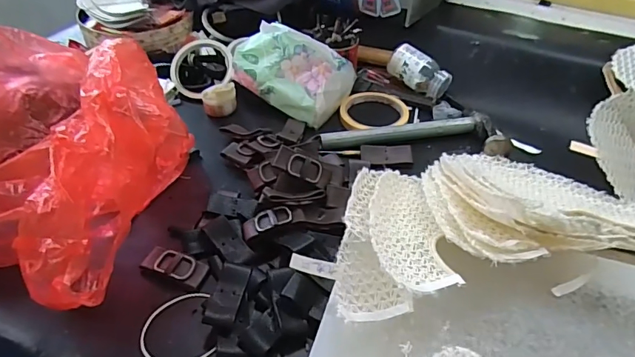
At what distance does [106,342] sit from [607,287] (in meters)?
0.414

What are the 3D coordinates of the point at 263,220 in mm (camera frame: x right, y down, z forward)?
(-54, 42, 450)

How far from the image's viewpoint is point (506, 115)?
24.88 inches

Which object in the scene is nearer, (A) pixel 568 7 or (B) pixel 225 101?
(B) pixel 225 101

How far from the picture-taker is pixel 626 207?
48.6cm

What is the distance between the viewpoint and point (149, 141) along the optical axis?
1.239 feet

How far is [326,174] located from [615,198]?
12.60 inches

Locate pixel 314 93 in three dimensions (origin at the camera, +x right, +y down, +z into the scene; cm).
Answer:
(-0.3, -10.8, 57.2)

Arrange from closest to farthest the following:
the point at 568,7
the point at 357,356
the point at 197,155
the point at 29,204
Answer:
the point at 357,356 → the point at 29,204 → the point at 197,155 → the point at 568,7

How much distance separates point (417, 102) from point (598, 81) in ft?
0.771

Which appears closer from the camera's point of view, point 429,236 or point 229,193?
point 429,236

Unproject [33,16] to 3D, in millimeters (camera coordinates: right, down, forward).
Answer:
(-944, -538, 1498)

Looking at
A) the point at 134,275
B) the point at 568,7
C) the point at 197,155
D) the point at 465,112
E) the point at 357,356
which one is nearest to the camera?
the point at 357,356

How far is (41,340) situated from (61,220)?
10.5 centimetres

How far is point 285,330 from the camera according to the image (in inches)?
14.57

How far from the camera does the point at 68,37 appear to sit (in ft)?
2.513

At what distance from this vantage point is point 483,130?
0.581m

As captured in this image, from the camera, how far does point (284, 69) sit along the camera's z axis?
59.0 centimetres

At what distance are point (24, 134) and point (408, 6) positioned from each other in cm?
52.9

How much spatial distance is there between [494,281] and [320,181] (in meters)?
0.198

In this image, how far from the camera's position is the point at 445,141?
59.4 cm

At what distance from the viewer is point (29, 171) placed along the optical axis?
433mm

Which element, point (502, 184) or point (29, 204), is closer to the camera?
point (29, 204)
